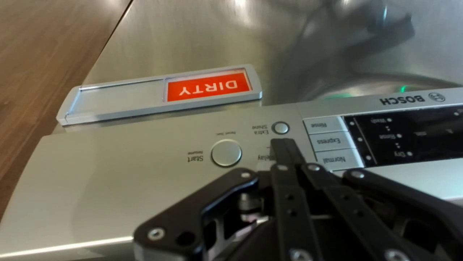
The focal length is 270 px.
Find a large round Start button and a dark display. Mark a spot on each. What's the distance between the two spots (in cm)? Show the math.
Large round Start button: pixel (225, 154), depth: about 18.3 cm
Dark display: pixel (409, 136), depth: about 18.8 cm
Offset across the image: about 13.0 cm
Depth offset = 18.8 - 18.3 = 0.5 cm
Distance = sqrt(offset across the image^2 + depth offset^2) = sqrt(13.0^2 + 0.5^2) = 13.0 cm
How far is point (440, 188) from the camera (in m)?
0.163
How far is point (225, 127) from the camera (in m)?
0.200
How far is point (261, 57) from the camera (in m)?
0.315
